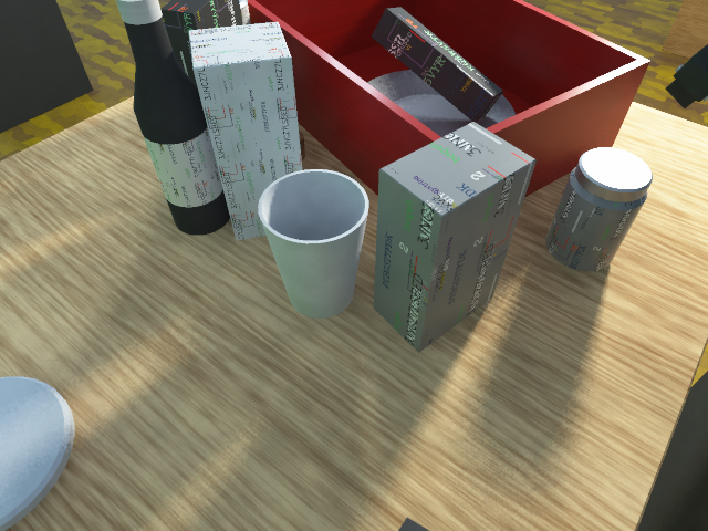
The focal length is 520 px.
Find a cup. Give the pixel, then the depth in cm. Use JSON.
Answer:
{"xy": [314, 218], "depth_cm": 47.6}

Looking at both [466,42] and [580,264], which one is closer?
[580,264]

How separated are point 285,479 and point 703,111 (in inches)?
108.62

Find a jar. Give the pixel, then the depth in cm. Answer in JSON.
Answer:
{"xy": [597, 208], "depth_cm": 45.4}

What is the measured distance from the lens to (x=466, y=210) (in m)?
0.349

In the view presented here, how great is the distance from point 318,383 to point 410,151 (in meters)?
0.235

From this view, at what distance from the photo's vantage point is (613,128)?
61.8 centimetres

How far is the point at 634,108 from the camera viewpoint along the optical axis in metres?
0.717

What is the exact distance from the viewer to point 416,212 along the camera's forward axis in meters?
0.353

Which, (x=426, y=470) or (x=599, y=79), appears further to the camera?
(x=599, y=79)

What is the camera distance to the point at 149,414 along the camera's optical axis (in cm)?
42.1

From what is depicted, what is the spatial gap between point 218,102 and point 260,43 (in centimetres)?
6.0

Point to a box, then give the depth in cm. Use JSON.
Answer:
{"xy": [436, 63], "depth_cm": 64.8}

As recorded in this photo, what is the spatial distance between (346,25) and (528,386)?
595 mm

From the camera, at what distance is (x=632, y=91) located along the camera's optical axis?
58.4 cm

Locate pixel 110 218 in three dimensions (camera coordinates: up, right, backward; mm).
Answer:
(51, -264, -571)

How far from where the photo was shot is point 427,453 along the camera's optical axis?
0.397 meters

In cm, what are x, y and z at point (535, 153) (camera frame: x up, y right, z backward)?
(11.9, 19.3, -54.2)

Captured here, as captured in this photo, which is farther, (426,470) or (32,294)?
(32,294)

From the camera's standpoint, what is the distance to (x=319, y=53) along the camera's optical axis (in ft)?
1.868
